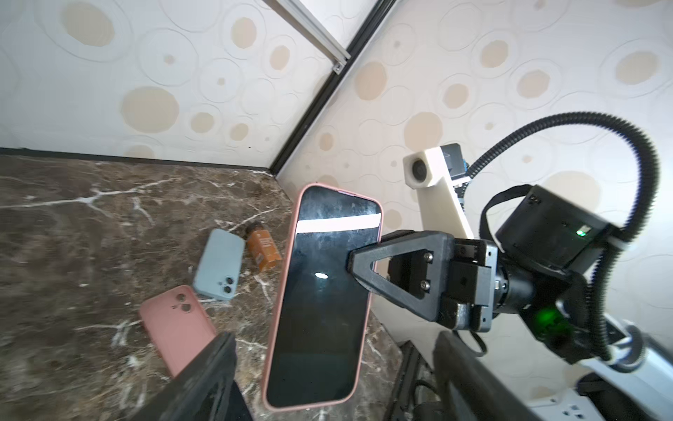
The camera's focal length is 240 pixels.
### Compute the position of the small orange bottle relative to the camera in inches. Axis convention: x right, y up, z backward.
(-6.1, -3.2, -20.6)

